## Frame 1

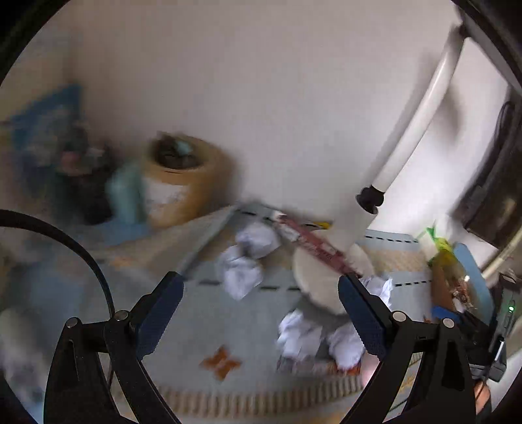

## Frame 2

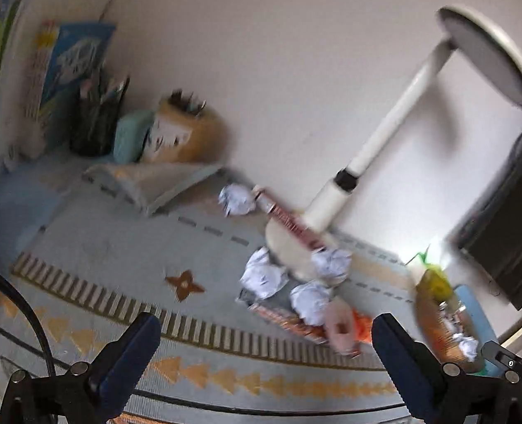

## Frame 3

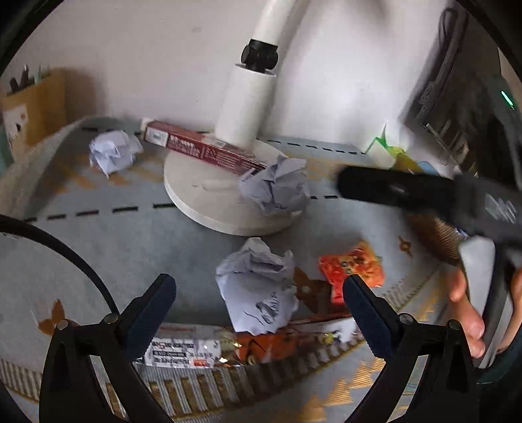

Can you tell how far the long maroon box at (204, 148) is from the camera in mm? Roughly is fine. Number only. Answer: 192
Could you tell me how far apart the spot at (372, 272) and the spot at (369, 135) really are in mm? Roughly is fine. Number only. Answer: 363
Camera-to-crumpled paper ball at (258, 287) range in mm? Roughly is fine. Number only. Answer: 103
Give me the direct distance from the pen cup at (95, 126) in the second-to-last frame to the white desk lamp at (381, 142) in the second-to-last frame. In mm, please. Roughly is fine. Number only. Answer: 431
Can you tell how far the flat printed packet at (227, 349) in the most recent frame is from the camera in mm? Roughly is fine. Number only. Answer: 95
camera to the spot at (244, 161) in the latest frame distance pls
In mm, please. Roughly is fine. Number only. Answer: 198
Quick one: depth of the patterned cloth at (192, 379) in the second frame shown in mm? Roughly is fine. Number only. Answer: 179
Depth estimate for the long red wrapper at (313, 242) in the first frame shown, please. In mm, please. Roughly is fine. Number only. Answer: 291
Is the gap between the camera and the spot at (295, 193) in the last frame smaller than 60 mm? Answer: no
